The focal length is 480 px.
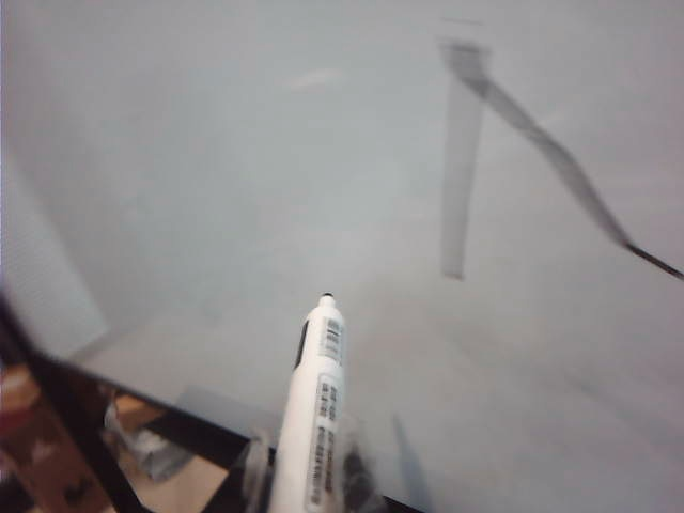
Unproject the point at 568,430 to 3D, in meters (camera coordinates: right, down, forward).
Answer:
(0.114, 0.091, 0.253)

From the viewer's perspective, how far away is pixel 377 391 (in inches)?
12.97

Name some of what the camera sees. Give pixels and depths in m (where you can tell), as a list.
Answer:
- pen (316,406)
- board (214,160): 0.311 m

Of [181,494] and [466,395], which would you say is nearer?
[466,395]

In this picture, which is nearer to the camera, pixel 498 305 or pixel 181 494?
pixel 498 305

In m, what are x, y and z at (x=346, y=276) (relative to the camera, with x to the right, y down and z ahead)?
(-0.001, 0.013, 0.294)

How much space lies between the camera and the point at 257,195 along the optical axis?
0.998ft

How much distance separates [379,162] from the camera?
0.241 meters

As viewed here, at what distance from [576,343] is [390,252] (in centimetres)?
10.1

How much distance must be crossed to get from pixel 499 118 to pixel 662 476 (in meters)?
0.187

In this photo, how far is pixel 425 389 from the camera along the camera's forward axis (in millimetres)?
302

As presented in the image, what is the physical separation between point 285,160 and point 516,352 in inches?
6.37

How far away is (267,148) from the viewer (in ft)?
0.917

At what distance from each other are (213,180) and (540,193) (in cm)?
20.7

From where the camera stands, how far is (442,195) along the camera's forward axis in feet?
0.754

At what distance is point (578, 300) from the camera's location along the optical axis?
216mm

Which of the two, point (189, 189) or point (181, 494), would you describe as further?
point (181, 494)

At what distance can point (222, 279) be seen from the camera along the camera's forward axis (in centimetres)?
37.1
